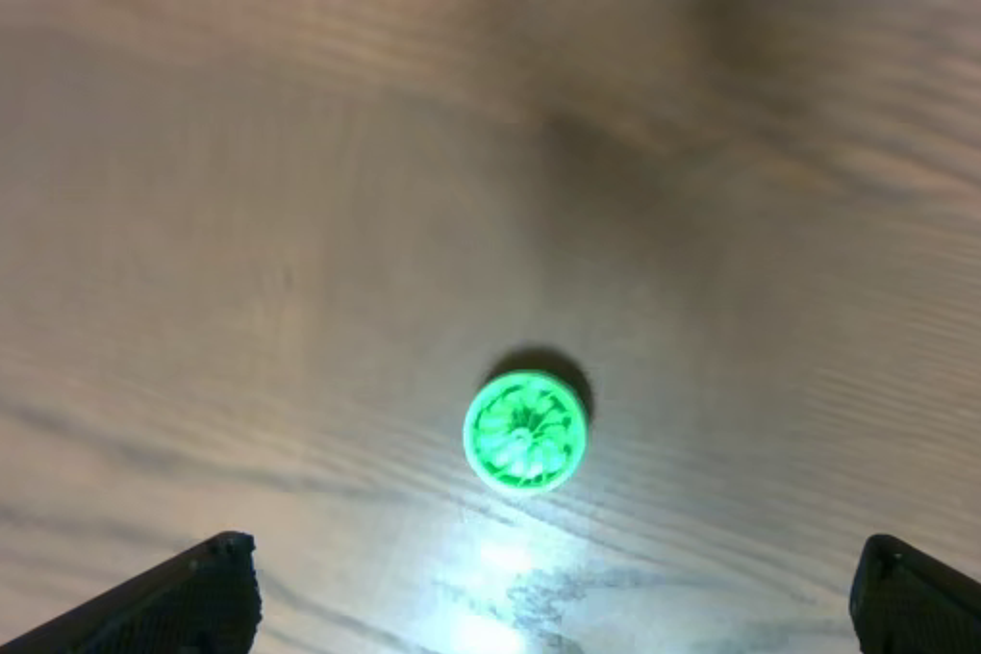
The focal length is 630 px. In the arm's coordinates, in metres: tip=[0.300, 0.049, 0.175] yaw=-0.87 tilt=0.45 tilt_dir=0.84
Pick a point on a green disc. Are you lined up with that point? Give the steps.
Green disc: at (528, 412)
Where the gripper would land: (570, 424)
Error right in the image ≈ -0.017 m
Error up in the image ≈ 0.005 m
Image right, in the arm's axes = (cos(yaw), sin(yaw)) = (cos(-0.87), sin(-0.87)) = (0.645, -0.764)
Image up, in the arm's axes = (-sin(yaw), cos(yaw)) = (0.764, 0.645)
Move = error right × image right + error up × image up = -0.017 × (0.645, -0.764) + 0.005 × (0.764, 0.645) = (-0.007, 0.016) m
Goal = tip + move = (0.300, 0.049) + (-0.007, 0.016) = (0.293, 0.065) m
Distance to move = √((-0.007)² + 0.016²) = 0.017 m
Lined up (within 0.02 m)? 0.017 < 0.02, so yes
